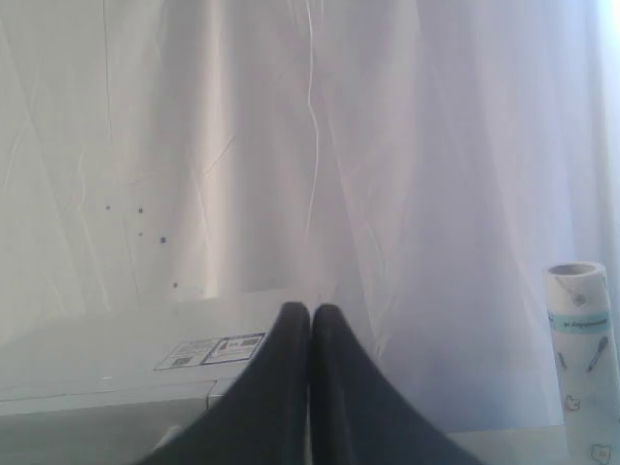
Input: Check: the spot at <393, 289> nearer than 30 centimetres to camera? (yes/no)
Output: No
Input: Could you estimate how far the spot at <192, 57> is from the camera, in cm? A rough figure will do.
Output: 75 centimetres
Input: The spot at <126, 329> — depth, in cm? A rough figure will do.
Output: 63 centimetres
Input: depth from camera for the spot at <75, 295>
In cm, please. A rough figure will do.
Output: 86 centimetres
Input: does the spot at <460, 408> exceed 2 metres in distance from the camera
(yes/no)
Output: No
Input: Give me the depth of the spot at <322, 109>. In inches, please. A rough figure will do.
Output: 29 inches
